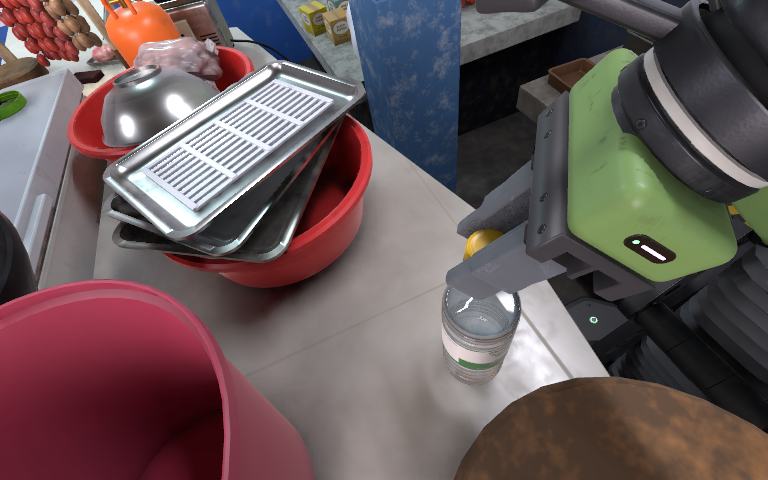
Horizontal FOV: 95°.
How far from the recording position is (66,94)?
75.7 cm

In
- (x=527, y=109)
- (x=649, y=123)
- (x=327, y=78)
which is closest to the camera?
(x=649, y=123)

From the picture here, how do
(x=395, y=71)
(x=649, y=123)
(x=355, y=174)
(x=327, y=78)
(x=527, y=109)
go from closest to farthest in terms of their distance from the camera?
(x=649, y=123)
(x=327, y=78)
(x=355, y=174)
(x=395, y=71)
(x=527, y=109)

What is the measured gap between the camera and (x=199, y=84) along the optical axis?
58.6 cm

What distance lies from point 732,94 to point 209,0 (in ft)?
3.468

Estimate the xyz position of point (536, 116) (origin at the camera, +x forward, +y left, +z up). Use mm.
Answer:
(1078, -464, 376)

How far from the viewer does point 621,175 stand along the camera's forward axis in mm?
117

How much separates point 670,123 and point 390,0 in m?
0.840

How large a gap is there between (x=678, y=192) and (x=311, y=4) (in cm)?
189.1

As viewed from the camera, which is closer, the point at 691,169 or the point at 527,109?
the point at 691,169

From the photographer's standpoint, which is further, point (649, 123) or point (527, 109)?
point (527, 109)

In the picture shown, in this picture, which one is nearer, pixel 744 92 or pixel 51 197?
pixel 744 92

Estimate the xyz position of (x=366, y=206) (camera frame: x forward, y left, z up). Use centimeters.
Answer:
(55.8, 2.8, 5.3)

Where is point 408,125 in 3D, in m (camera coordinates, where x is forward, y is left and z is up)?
(1.055, -0.073, 0.341)

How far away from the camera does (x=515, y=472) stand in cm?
20.2

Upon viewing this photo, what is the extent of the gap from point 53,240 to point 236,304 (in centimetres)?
33.9

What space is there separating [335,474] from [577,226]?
34.7cm

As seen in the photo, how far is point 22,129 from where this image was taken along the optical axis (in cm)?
66.3

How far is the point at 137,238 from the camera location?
42.3 centimetres

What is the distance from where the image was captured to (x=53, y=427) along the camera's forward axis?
11.56 inches

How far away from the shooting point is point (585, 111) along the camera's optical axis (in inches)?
6.06

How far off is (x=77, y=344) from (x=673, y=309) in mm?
806

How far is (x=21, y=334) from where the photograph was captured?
0.815ft
